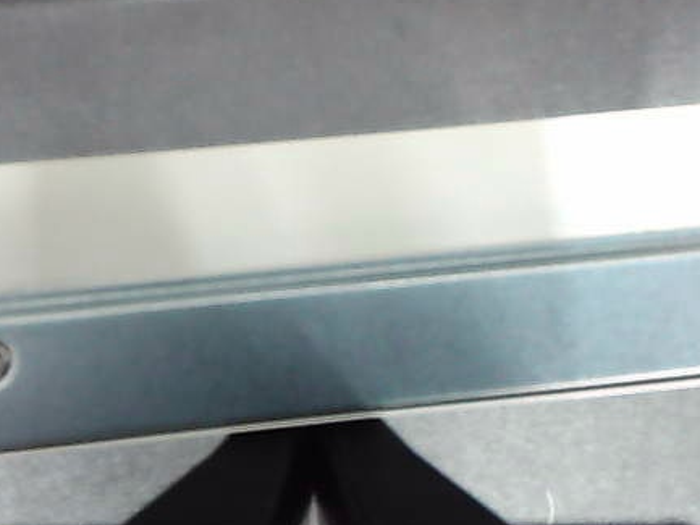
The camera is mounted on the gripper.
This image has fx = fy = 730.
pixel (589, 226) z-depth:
4.9 inches
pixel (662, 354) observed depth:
4.3 inches
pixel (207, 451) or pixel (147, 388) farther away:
Pixel (207, 451)
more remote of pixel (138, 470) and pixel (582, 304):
Pixel (138, 470)
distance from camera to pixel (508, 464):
8.0 inches
